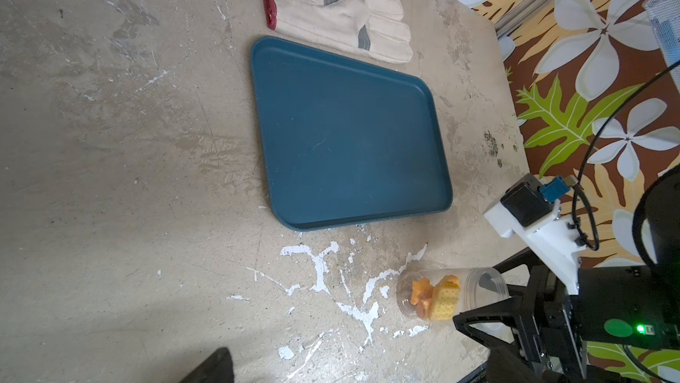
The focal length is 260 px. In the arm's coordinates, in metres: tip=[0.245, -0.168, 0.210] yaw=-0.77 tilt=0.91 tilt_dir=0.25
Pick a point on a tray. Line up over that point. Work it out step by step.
Tray: at (356, 165)
Spot straight below the gripper: (249, 321)
Error right in the image ≈ 0.117 m
Error up in the image ≈ 0.180 m
Image right, in the arm's axes = (cos(yaw), sin(yaw)) = (cos(-0.77), sin(-0.77)) = (0.718, -0.696)
Image up, in the arm's axes = (-sin(yaw), cos(yaw)) = (0.696, 0.718)
Move = error right × image right + error up × image up = 0.117 × (0.718, -0.696) + 0.180 × (0.696, 0.718) = (0.209, 0.048) m
Goal = tip + move = (0.245, -0.168) + (0.209, 0.048) = (0.454, -0.120) m
Length of the move = √(0.209² + 0.048²) = 0.214 m
Lined up to begin with (within 0.02 m)? 0.214 ≥ 0.02, so no
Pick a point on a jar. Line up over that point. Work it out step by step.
Jar: at (456, 290)
Spot straight below the gripper: (249, 321)
Error right in the image ≈ 0.208 m
Error up in the image ≈ 0.026 m
Image right, in the arm's axes = (cos(yaw), sin(yaw)) = (cos(-0.77), sin(-0.77)) = (0.718, -0.696)
Image up, in the arm's axes = (-sin(yaw), cos(yaw)) = (0.696, 0.718)
Move = error right × image right + error up × image up = 0.208 × (0.718, -0.696) + 0.026 × (0.696, 0.718) = (0.167, -0.126) m
Goal = tip + move = (0.245, -0.168) + (0.167, -0.126) = (0.412, -0.294) m
Length of the move = √(0.167² + (-0.126)²) = 0.209 m
Lined up to begin with (within 0.02 m)? 0.209 ≥ 0.02, so no
